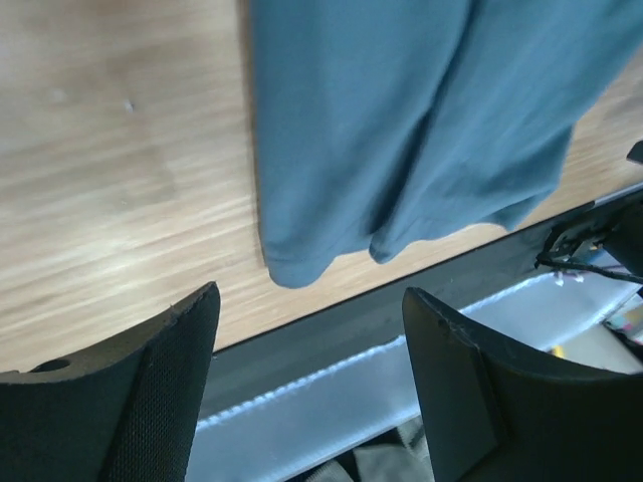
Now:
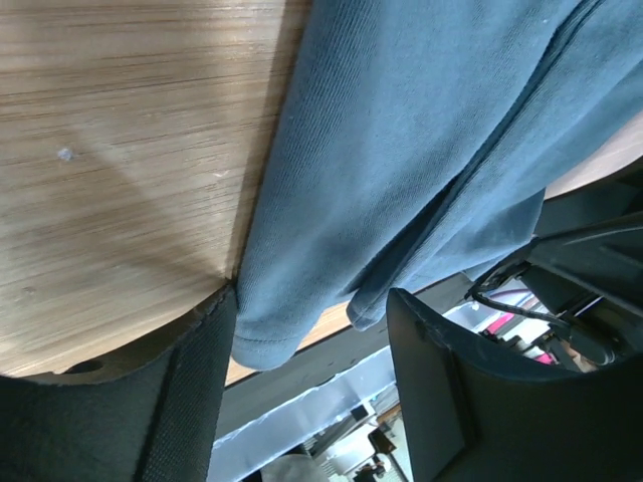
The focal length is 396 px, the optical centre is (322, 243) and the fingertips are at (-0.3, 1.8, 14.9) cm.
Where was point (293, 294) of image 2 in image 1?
[304, 220]
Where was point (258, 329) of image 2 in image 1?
[283, 250]
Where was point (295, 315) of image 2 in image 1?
[309, 238]
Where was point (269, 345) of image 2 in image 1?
[294, 265]
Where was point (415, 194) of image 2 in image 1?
[387, 131]
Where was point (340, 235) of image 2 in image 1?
[329, 168]
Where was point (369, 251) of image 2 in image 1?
[360, 182]
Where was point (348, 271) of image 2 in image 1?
[346, 199]
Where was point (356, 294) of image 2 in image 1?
[372, 237]
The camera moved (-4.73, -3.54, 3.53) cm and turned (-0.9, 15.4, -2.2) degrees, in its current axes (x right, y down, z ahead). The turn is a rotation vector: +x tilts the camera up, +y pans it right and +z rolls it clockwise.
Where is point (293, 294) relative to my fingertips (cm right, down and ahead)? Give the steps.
Match in image 1: (304, 220)
Lens distortion: small
With the camera's turn undone = (304, 220) rotated by (0.9, -15.4, 2.2) degrees = (194, 210)
Disparity in x = 194 − 293 = -99 px
Pixels from centre = 194 − 322 = -128 px
Depth = (focal length × move right − pixels from centre × move ahead) ÷ disparity = (396 × (-4.73) − (-128) × 3.53) ÷ (-99) = (-1873.08 − (-451.84)) ÷ (-99) = -1421.24 ÷ (-99) = 14.4 cm
Right of the camera = (x − centre x) × depth ÷ focal length = (293 − 322) × 14.4 ÷ 396 = -1.1 cm
Down from the camera = (y − centre y) × depth ÷ focal length = (294 − 243) × 14.4 ÷ 396 = 1.9 cm
From the fingertips = (right, down, depth) − fingertips = (-1.1, 1.9, 14.4) − (-0.3, 1.8, 14.9) = (-0.8, 0.1, -0.5) cm
Between the fingers? yes
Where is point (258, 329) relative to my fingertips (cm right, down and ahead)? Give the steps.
Match in image 1: (283, 250)
Lens distortion: small
With the camera's turn undone = (283, 250) rotated by (0.9, -15.4, 2.2) degrees = (170, 240)
Disparity in y = 240 − 329 = -89 px
Pixels from centre = 240 − 243 = -3 px
Depth = (focal length × move down − pixels from centre × move ahead) ÷ disparity = (396 × (-3.54) − (-3) × 3.53) ÷ (-89) = (-1401.84 − (-10.59)) ÷ (-89) = -1391.25 ÷ (-89) = 15.6 cm
Right of the camera = (x − centre x) × depth ÷ focal length = (258 − 322) × 15.6 ÷ 396 = -2.5 cm
Down from the camera = (y − centre y) × depth ÷ focal length = (329 − 243) × 15.6 ÷ 396 = 3.4 cm
From the fingertips = (right, down, depth) − fingertips = (-2.5, 3.4, 15.6) − (-0.3, 1.8, 14.9) = (-2.2, 1.6, 0.7) cm
Between the fingers? maybe
